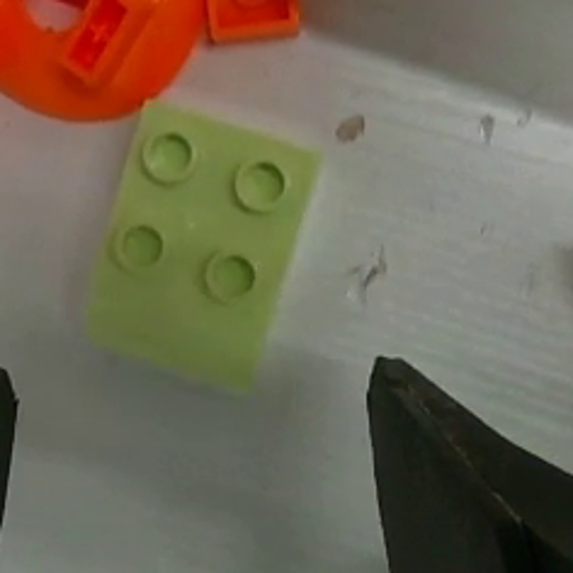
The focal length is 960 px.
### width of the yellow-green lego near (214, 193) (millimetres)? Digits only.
30

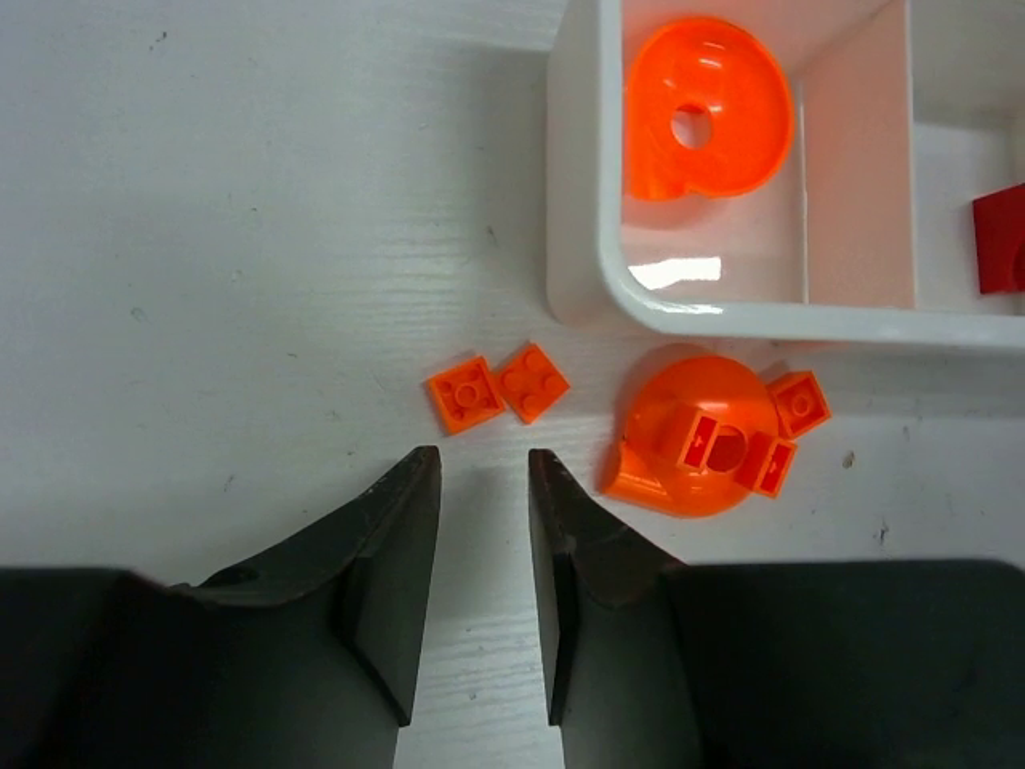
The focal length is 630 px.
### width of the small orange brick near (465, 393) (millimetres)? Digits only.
16

